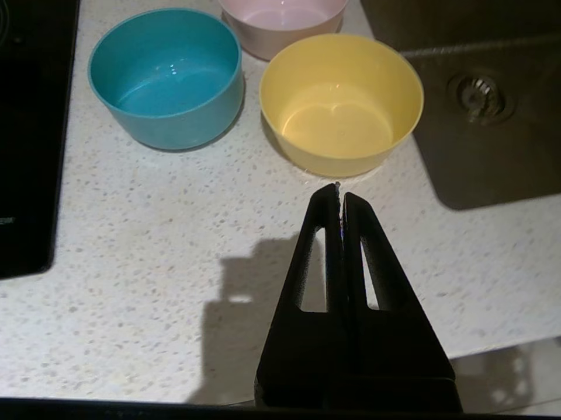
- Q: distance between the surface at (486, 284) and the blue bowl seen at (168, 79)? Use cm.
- The distance is about 30.3 centimetres.
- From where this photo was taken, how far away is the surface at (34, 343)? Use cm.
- Roughly 25.1 centimetres.
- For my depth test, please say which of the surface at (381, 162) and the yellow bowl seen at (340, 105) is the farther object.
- Probably the yellow bowl seen at (340, 105).
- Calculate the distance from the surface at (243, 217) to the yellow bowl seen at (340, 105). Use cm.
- 13.2 centimetres or so.
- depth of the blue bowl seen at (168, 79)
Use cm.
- Looks like 34.0 centimetres.
